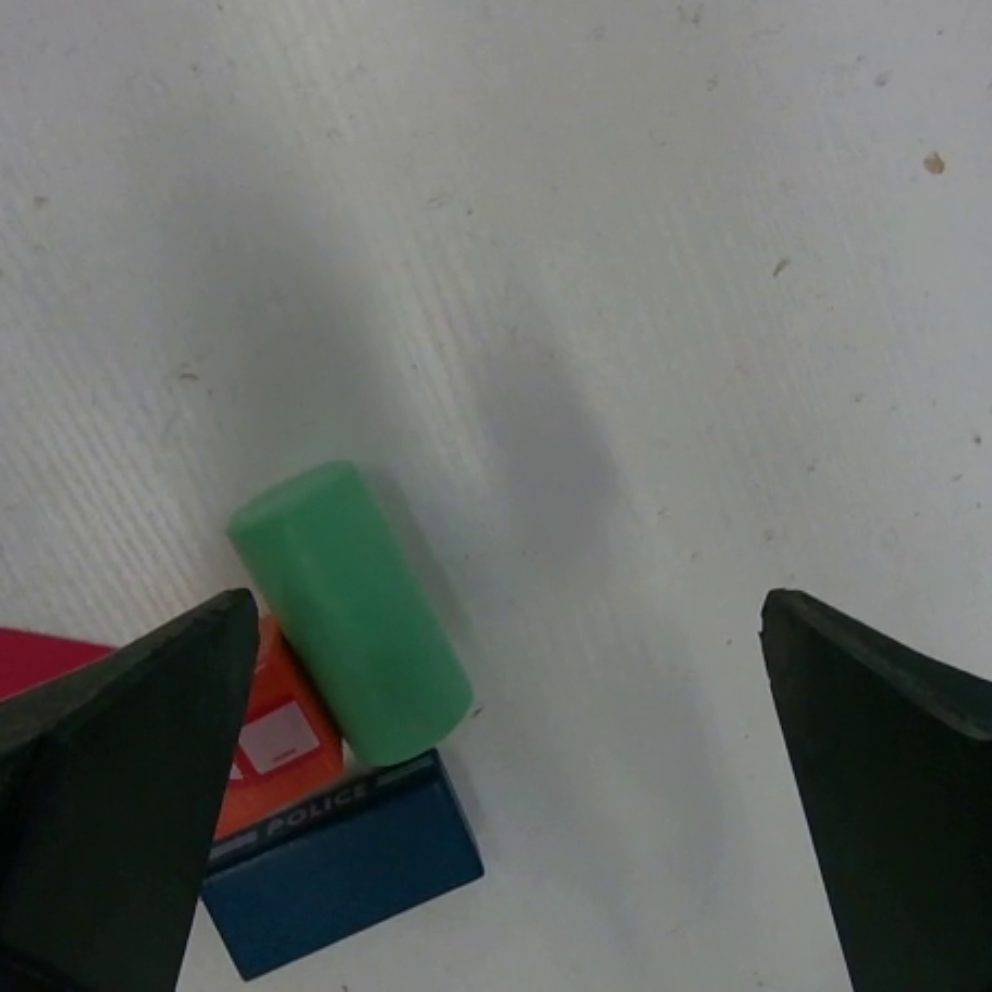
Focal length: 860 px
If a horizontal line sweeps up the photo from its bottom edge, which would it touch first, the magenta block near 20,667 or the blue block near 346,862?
the blue block
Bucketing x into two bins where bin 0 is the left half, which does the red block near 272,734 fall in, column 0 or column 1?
column 0
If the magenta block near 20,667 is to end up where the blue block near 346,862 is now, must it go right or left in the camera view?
right
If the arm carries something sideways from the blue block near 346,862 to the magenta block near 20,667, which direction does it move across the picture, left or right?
left
